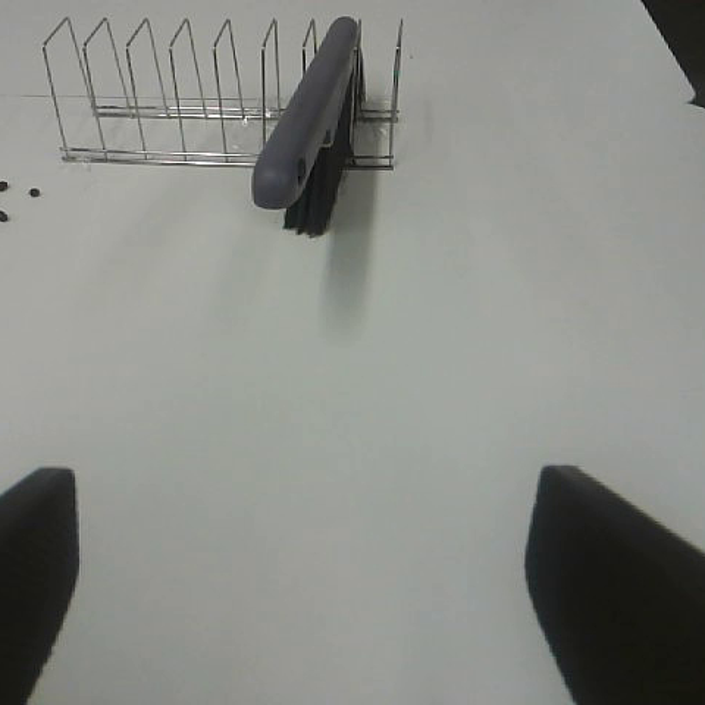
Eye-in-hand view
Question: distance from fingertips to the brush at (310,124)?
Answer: 367 millimetres

